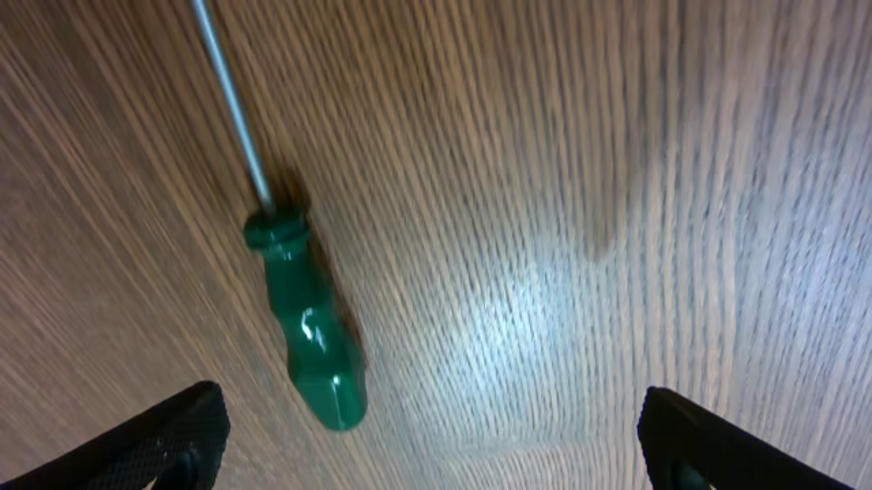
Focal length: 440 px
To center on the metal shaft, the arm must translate left.
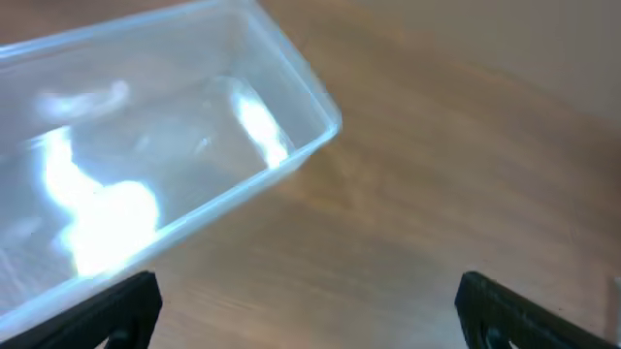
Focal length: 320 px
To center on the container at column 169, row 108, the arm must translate left.
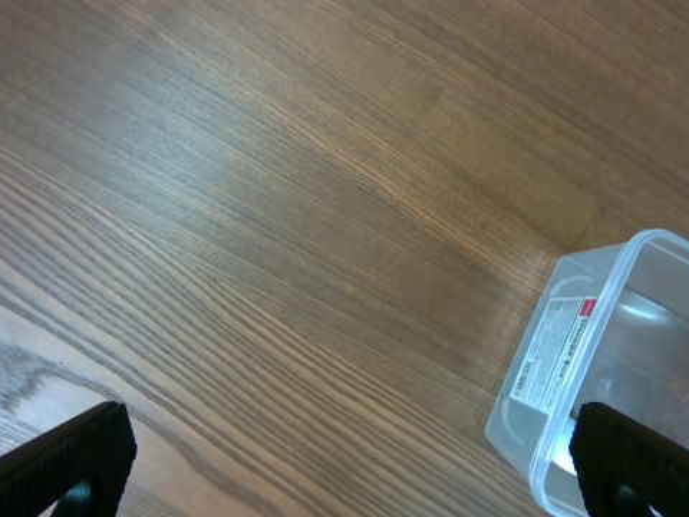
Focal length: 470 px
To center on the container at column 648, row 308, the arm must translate right.
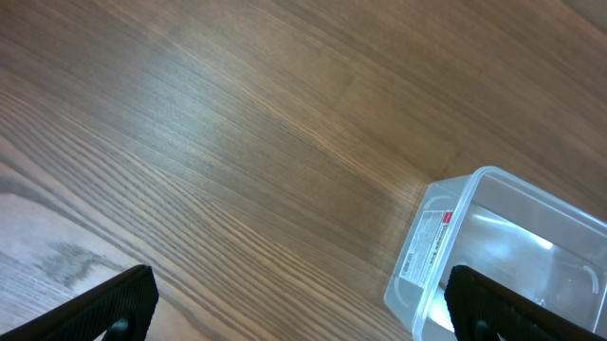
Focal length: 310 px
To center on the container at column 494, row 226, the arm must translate right.
